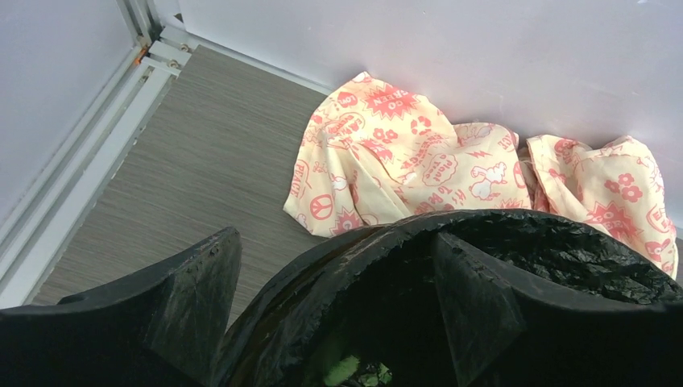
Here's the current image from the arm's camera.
**Robot, how far are your fingertips from the printed cloth at x=403, y=161? Report lengths in millimetres. No need to be exact.**
286 mm

